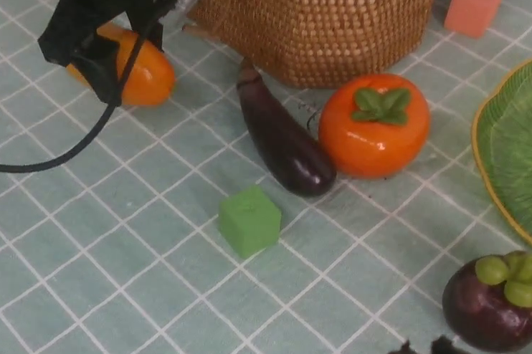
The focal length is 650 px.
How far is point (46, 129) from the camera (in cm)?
59.8
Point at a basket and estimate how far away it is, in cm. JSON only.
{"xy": [324, 27], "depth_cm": 53.0}
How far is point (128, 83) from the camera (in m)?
0.552
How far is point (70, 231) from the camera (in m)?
0.528
